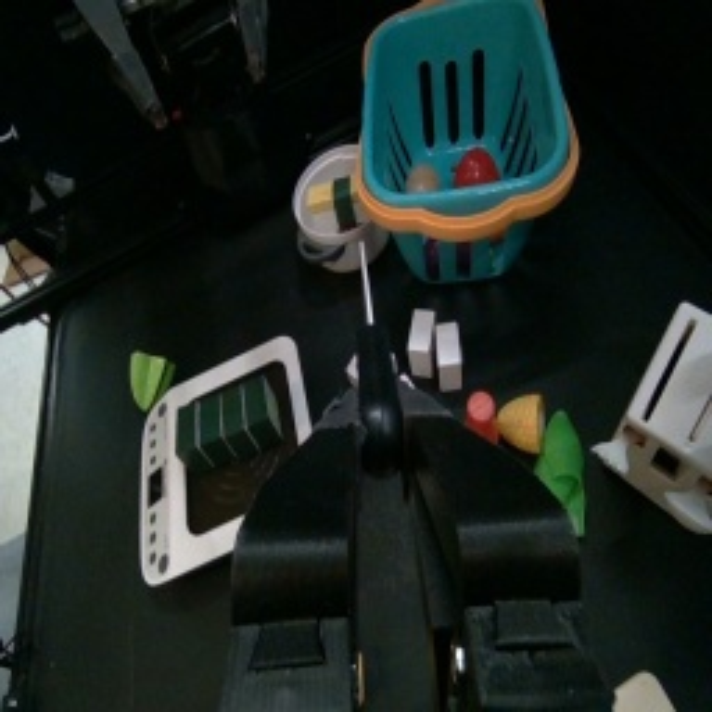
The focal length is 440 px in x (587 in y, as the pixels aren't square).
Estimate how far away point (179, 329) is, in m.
0.534
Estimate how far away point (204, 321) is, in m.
0.529
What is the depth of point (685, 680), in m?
0.283
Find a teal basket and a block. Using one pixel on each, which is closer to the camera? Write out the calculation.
Teal basket: pixel (443, 79), depth: about 50.9 cm
Block: pixel (424, 321), depth: about 41.1 cm
Comparison: 41.1 < 50.9
Answer: block
